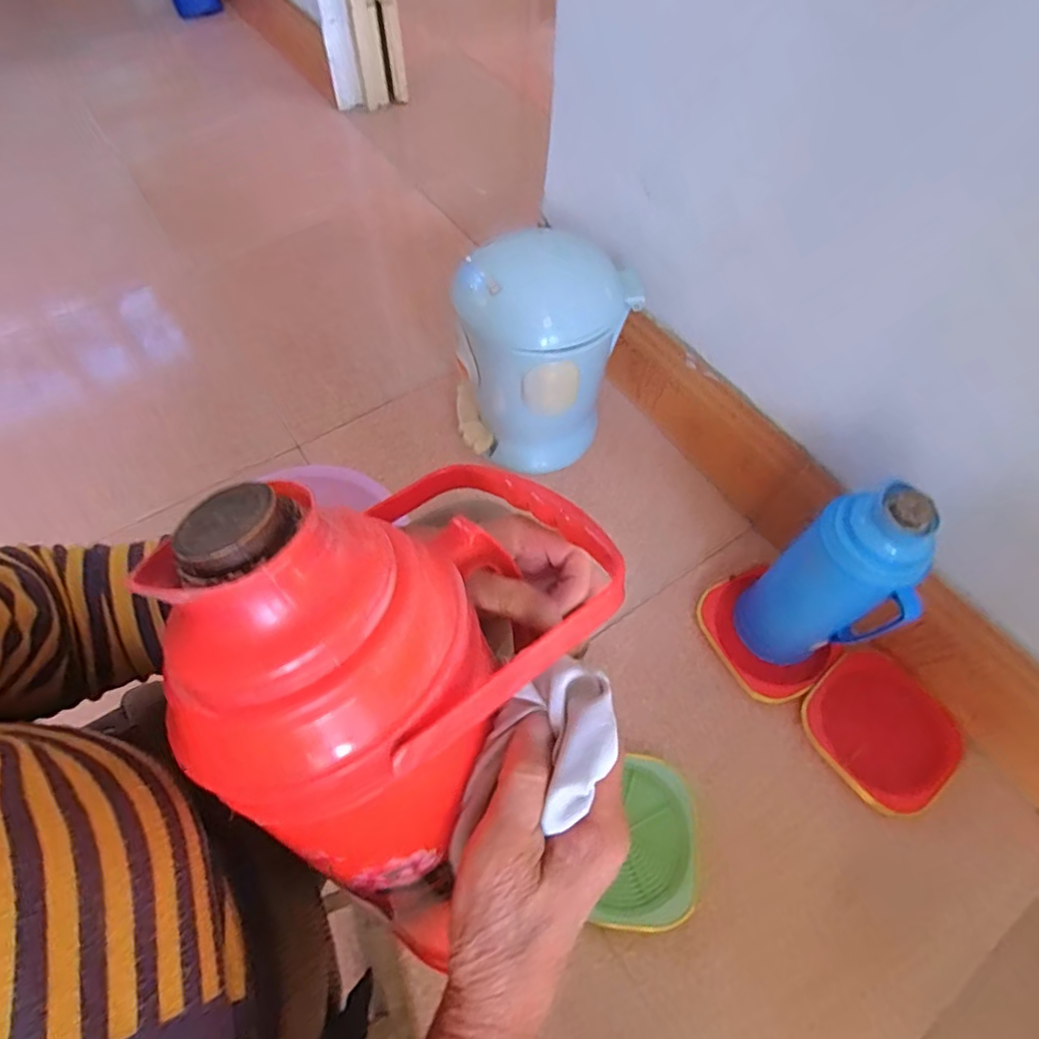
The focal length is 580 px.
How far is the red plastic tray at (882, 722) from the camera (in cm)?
83.4
